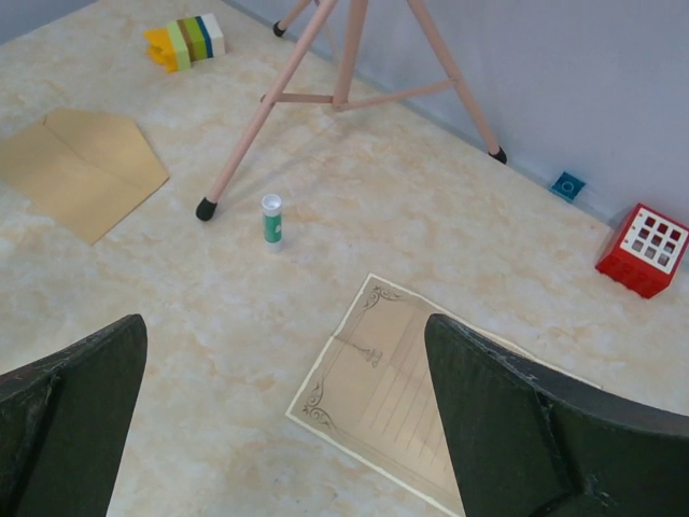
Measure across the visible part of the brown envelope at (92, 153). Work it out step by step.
Real size ≈ 16.9 cm
Opposite edges: (33, 204), (131, 120)
Size in the image = sqrt((131 - 33)^2 + (204 - 120)^2) = 129 px
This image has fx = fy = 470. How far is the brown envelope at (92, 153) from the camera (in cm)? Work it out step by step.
Depth = focal length * real size / size in the image = 470 * 16.9 / 129 = 61.6 cm
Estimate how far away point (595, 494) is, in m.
0.07
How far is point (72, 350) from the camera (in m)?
0.11
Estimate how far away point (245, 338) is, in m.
0.47
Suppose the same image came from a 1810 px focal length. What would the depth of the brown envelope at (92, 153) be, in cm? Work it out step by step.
Depth = focal length * real size / size in the image = 1810 * 16.9 / 129 = 237.1 cm
